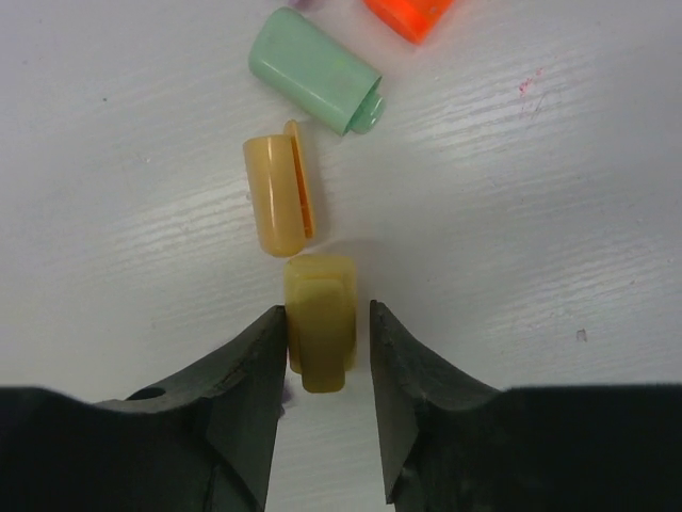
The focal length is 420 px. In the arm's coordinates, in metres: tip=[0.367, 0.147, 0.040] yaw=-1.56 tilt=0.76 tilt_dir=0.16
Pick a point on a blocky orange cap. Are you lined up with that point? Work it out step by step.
Blocky orange cap: at (412, 18)
Going straight down, the gripper lands at: (328, 313)
Gap right in the picture ≈ 0.029 m
Gap up in the picture ≈ 0.095 m
Picture right, in the arm's axes = (cos(yaw), sin(yaw)) = (cos(-1.56), sin(-1.56)) = (0.011, -1.000)
Picture up, in the arm's axes = (-sin(yaw), cos(yaw)) = (1.000, 0.011)
Move = gap right · picture right + gap up · picture up = 0.029 · (0.011, -1.000) + 0.095 · (1.000, 0.011) = (0.095, -0.028) m
Target = tip + move = (0.367, 0.147) + (0.095, -0.028) = (0.462, 0.119) m
Distance to move = √(0.095² + (-0.028)²) = 0.099 m
Lined up (within 0.02 m)? 0.099 ≥ 0.02, so no
